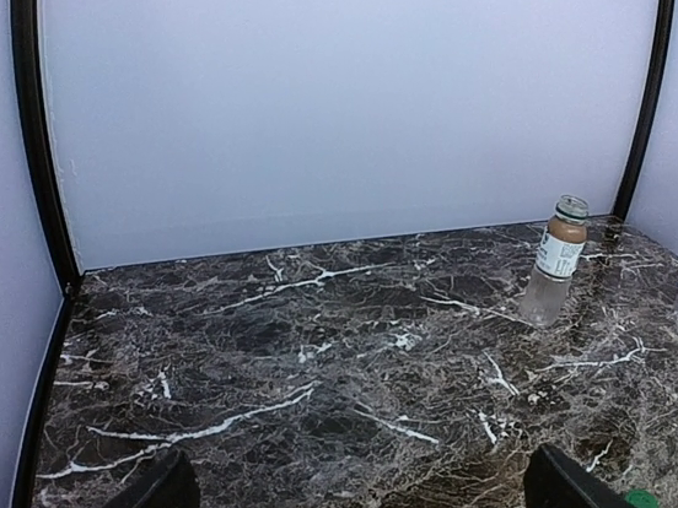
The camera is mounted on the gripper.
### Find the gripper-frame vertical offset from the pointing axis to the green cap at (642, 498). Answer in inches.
In the tool frame, the vertical correction needed to align with the green cap at (642, 498) is 8.8in down.

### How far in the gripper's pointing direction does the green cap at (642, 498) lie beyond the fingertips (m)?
The remaining forward travel before the fingers are even with the green cap at (642, 498) is 0.095m.

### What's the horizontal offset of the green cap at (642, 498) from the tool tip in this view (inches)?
The side-to-side move that centers the gripper on the green cap at (642, 498) is 10.0in right.

